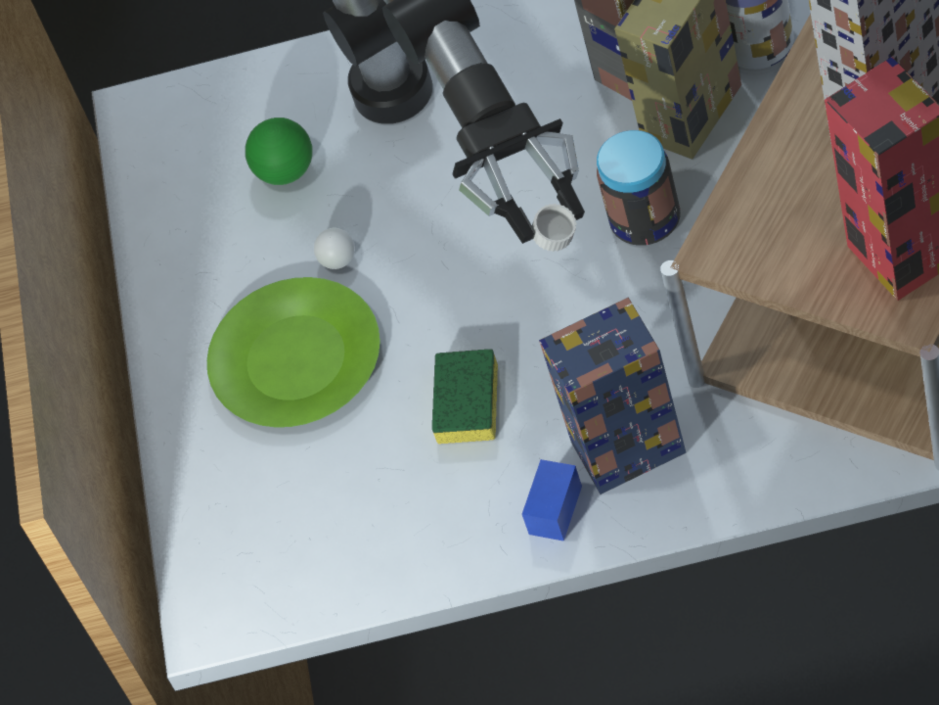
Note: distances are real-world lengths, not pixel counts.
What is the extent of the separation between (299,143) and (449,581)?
496mm

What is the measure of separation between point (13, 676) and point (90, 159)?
3.179 feet

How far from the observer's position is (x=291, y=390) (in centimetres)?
298.2

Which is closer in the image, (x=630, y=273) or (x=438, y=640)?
(x=630, y=273)

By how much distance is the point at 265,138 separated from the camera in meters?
3.07

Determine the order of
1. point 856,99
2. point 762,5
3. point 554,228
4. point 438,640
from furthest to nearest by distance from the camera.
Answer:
1. point 438,640
2. point 762,5
3. point 554,228
4. point 856,99

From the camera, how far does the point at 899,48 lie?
2674mm

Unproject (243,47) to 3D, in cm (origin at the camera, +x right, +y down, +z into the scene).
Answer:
(-32.1, -43.2, 446.2)

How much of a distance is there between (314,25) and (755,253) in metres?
1.81

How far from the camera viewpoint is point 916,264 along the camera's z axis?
2666mm

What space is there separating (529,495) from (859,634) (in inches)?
41.65

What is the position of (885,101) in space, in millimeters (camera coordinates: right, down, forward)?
(336, -203, 2543)

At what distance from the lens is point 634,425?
2.80m

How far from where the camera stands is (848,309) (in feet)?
8.84

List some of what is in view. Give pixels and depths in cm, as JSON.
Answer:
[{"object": "box", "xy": [613, 395], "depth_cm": 274.6}]

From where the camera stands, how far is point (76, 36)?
4.53m

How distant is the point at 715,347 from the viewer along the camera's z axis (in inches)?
114.46

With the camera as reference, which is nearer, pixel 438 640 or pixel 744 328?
pixel 744 328
